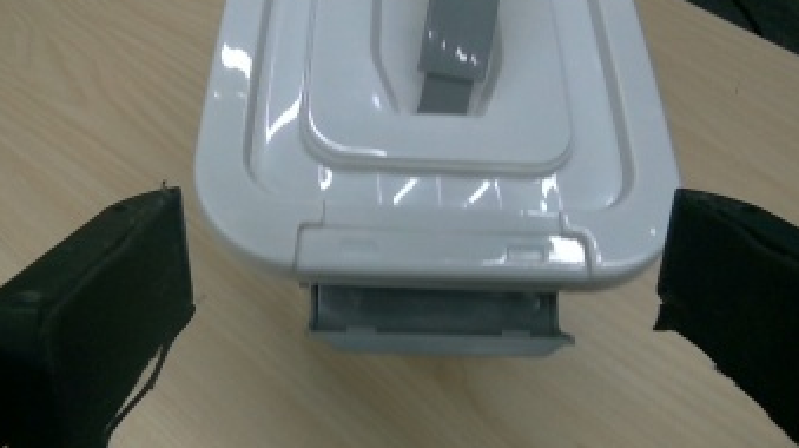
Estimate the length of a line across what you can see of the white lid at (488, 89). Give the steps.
True size ~ 16.6 cm
Edge pixels: (210, 89), (654, 89)
Apparent size = 654 - 210 = 444 px
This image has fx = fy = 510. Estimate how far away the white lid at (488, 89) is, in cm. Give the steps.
Distance from the camera = focal length * true size / apparent size = 510 * 16.6 / 444 = 19.1 cm
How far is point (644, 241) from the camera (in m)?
0.16
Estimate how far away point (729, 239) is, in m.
0.07
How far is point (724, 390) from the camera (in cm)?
27.0
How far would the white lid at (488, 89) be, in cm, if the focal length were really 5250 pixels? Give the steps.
Distance from the camera = focal length * true size / apparent size = 5250 * 16.6 / 444 = 196.3 cm
